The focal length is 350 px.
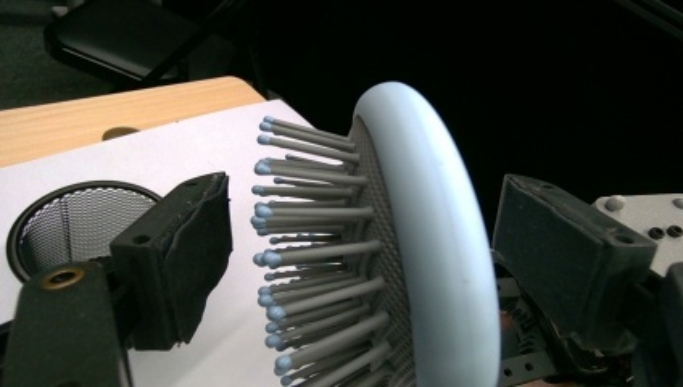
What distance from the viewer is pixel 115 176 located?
0.356 metres

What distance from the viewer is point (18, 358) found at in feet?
0.159

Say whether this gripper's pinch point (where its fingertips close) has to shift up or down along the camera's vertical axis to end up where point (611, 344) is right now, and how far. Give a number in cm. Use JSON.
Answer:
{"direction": "down", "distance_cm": 3.1}

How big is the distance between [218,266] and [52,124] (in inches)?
16.85

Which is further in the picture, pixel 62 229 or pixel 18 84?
pixel 18 84

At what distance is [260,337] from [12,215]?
0.764 ft

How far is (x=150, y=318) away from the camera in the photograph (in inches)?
2.83

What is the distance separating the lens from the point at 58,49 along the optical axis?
0.789 m

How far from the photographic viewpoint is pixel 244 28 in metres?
1.248

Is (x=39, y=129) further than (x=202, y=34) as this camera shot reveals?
No

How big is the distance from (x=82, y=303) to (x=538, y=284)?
0.100m

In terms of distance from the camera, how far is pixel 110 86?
4.414 feet

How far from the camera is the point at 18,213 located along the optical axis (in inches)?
11.57

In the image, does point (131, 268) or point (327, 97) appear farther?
point (327, 97)

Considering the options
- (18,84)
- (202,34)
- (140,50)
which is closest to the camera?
(202,34)

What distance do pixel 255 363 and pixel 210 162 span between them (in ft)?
0.788

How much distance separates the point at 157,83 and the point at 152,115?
41.6 centimetres

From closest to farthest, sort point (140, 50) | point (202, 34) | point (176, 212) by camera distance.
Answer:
point (176, 212) < point (202, 34) < point (140, 50)

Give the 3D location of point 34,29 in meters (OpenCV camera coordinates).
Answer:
(-1.208, -0.646, 1.371)

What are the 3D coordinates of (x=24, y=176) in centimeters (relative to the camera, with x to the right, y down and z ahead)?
(-28.9, -1.6, 31.7)

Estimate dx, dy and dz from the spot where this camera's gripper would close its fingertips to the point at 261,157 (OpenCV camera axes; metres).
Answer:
(-0.119, -0.052, 0.369)

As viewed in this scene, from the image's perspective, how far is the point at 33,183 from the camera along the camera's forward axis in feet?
1.037

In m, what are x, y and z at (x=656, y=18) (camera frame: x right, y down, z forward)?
(0.627, -0.348, 0.692)

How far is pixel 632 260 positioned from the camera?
7.0cm

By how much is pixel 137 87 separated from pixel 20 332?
0.932m

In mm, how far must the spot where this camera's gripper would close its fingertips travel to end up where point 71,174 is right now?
354

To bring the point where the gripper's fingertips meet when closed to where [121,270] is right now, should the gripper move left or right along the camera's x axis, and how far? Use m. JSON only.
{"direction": "left", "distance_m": 0.053}
